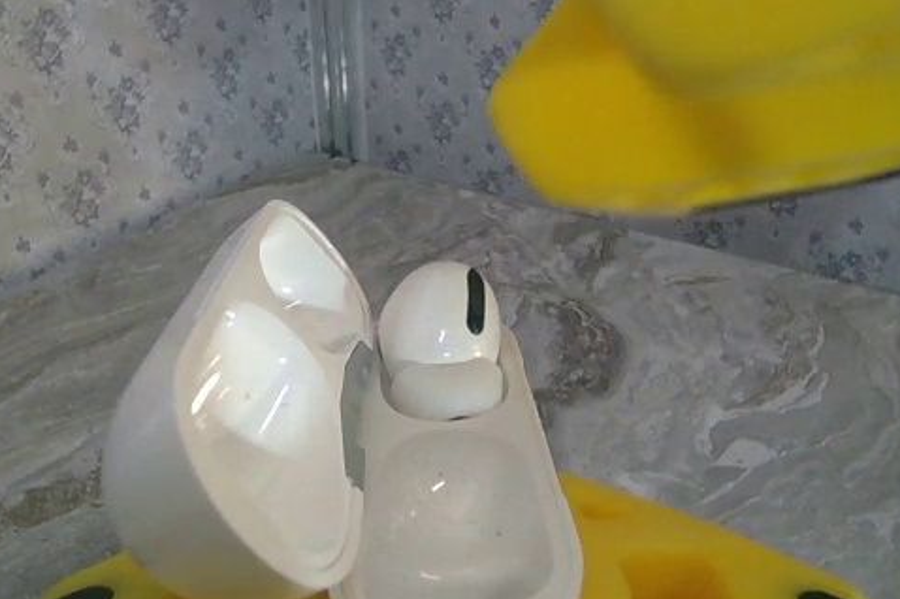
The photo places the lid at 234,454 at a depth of 57 mm.
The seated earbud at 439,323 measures 13 mm across.
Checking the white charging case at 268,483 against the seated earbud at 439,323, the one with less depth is the white charging case.
